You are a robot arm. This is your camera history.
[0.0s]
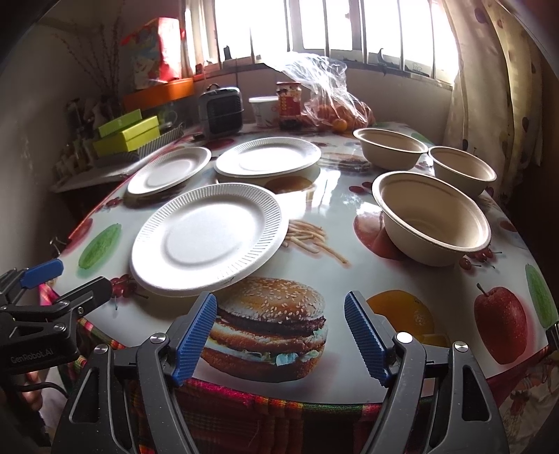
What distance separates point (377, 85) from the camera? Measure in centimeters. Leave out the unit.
56.6
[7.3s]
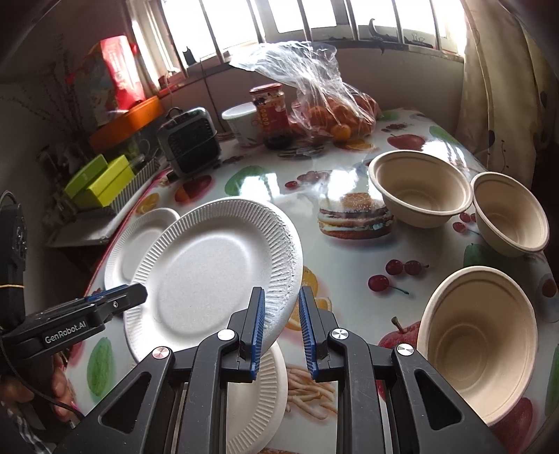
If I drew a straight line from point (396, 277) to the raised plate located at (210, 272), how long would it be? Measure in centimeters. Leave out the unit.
17.2
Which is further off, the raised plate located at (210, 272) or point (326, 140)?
point (326, 140)
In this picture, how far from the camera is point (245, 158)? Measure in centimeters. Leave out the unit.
42.8
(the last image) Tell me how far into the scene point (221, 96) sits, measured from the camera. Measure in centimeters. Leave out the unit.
57.9
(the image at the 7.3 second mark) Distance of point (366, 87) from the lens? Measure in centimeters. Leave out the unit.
47.7
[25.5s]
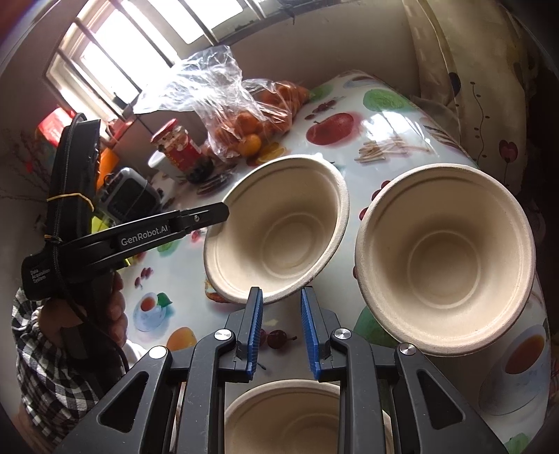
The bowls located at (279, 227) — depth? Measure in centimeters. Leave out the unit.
21.1
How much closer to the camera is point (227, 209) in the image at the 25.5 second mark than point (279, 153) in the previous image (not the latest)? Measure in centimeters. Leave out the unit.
21.5
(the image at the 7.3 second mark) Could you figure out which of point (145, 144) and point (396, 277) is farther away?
point (145, 144)
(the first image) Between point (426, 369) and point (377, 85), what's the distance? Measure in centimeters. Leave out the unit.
83.4
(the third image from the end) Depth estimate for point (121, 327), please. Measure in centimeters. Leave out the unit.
14.1
